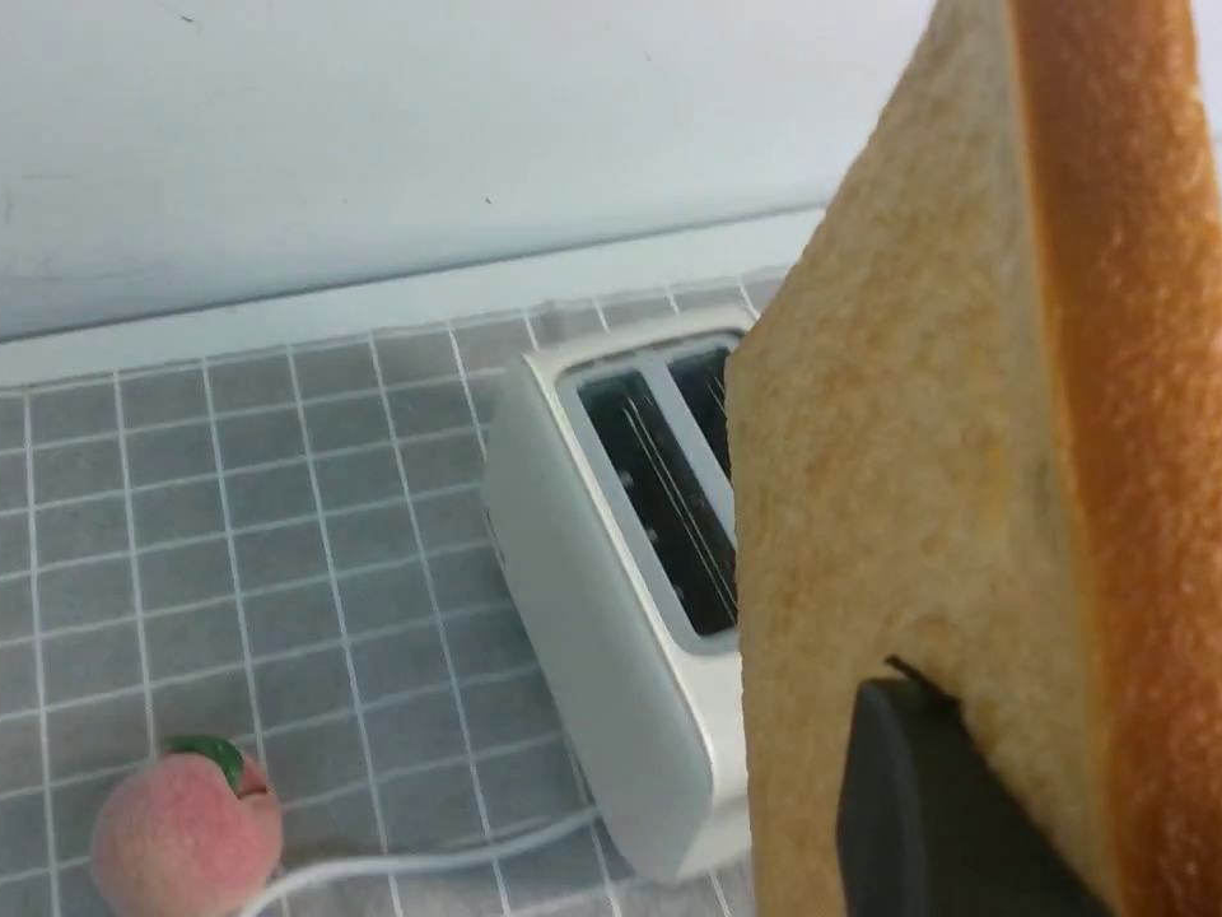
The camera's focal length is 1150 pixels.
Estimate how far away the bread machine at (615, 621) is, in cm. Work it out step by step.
True span ≈ 22.5 cm
Opposite edges: (615, 844), (617, 327)
Span in pixels = √((617 - 615)² + (844 - 327)²) = 517 px
Distance = focal length · true span / span in pixels = 1150 · 22.5 / 517 = 50.0 cm
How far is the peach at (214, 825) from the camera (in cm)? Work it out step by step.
True span ≈ 7.5 cm
Opposite edges: (94, 825), (281, 825)
Span in pixels = 281 - 94 = 187 px
Distance = focal length · true span / span in pixels = 1150 · 7.5 / 187 = 46.1 cm
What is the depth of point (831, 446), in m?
0.15
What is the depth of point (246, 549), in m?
0.59
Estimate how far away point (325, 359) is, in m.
0.67
